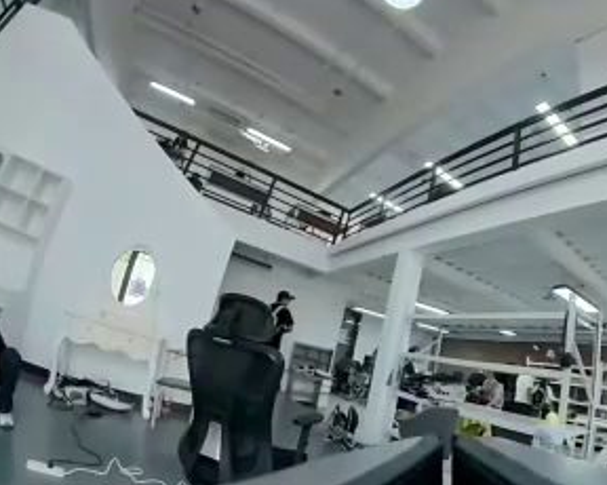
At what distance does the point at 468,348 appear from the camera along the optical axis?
6.559 m

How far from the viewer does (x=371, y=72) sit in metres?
6.020

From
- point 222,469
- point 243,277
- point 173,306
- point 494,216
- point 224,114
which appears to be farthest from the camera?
point 224,114

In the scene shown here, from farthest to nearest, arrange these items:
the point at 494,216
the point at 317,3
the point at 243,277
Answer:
the point at 243,277 → the point at 317,3 → the point at 494,216

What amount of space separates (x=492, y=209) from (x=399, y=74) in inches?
174.08

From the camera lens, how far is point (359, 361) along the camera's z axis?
22.221 feet

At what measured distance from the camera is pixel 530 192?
2.145 meters

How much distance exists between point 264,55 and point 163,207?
4353mm

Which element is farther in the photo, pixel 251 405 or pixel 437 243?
pixel 437 243

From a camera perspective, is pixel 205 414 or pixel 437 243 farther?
pixel 437 243

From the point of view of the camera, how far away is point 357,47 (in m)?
5.632

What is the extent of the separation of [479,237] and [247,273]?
4.814m

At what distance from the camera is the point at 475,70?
4.016 m

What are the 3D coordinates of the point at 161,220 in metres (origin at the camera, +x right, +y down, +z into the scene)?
(-1.658, -0.269, 3.965)

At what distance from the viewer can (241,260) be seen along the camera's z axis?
6.612 metres

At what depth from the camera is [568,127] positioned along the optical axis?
7.728 ft

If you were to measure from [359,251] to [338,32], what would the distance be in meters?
4.004

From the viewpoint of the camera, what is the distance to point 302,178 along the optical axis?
9.945 m

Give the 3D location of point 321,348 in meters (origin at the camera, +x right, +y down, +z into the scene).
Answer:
(0.290, 2.235, 6.702)

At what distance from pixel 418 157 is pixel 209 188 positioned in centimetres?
441.7

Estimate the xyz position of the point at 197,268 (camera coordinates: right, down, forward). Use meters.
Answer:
(-1.253, 0.289, 3.999)

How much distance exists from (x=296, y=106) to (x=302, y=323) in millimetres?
4985

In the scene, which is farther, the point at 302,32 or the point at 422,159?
the point at 422,159
